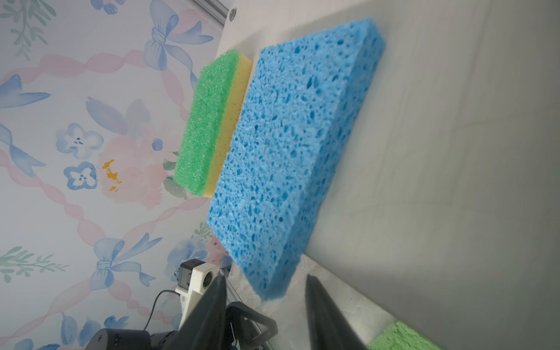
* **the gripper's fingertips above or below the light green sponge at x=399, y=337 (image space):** above
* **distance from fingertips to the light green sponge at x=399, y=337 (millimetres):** 360
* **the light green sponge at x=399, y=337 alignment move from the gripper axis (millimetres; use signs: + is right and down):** (216, 267)
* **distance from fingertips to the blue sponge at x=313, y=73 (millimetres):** 100
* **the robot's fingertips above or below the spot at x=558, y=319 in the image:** above
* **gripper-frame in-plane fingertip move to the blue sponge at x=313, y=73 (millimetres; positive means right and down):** (25, -86)
